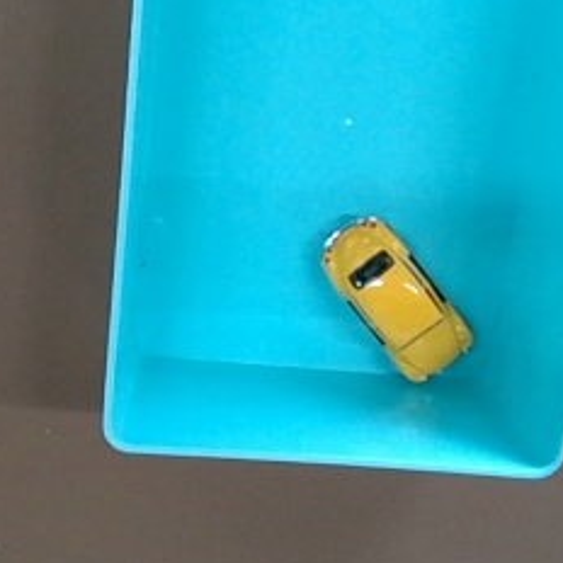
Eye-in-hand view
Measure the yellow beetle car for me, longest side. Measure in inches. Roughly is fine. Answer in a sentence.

In real life, the yellow beetle car is about 4 inches long.

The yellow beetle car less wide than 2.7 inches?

yep

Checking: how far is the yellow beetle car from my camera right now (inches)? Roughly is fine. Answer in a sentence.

The yellow beetle car sits 21 inches from the camera.

